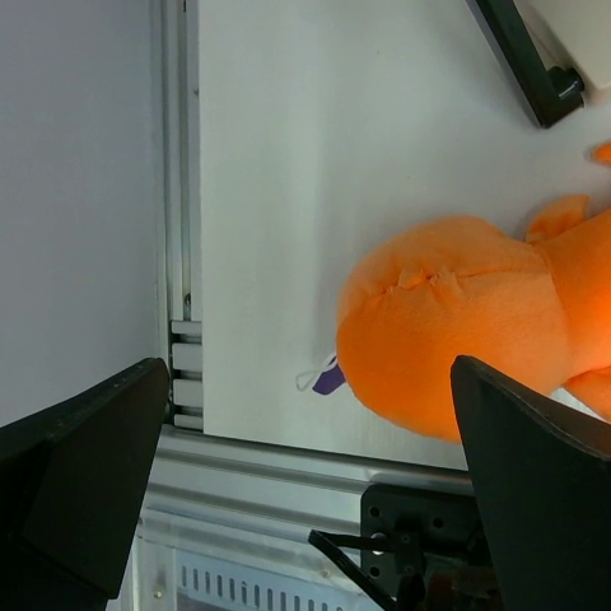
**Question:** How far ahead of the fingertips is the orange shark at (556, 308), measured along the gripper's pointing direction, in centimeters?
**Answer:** 5.4 cm from the fingertips.

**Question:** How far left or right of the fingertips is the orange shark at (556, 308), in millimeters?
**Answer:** Maybe 106 mm to the right.

